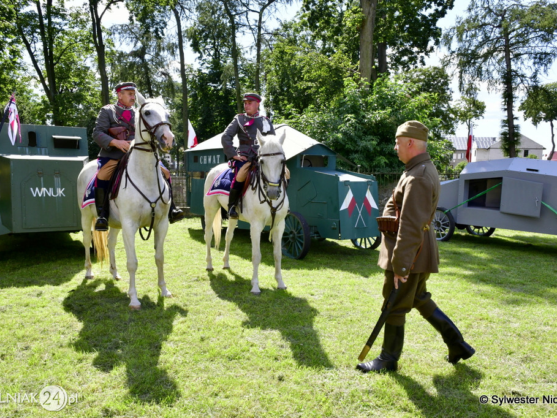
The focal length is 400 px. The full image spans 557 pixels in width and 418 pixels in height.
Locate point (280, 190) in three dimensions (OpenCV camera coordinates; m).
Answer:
(0.03, -0.25, 5.50)

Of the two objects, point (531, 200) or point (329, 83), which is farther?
point (329, 83)

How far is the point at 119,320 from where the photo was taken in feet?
15.4

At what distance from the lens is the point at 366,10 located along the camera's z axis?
621 inches

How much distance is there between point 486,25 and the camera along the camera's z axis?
1997 centimetres

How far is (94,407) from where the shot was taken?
301cm

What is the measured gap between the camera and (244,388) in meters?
3.26

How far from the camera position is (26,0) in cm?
2070

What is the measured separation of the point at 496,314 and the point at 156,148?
469cm

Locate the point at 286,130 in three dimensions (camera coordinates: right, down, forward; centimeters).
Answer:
(18, -177, 898)

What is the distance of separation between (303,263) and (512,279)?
361cm

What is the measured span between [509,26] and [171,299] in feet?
70.4

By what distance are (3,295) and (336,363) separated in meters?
4.59

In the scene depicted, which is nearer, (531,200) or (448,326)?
(448,326)

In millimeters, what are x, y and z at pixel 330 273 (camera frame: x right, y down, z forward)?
(908, 1114, 6923)

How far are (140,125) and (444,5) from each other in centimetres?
2159

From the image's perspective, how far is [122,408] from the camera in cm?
297

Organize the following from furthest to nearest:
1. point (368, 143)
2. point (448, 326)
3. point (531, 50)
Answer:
point (531, 50) > point (368, 143) > point (448, 326)

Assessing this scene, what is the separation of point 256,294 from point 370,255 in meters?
3.65

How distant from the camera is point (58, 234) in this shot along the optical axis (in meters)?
10.3

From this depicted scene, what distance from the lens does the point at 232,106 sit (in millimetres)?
31120

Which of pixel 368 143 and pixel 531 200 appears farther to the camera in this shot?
pixel 368 143

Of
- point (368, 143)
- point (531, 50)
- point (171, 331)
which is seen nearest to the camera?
point (171, 331)
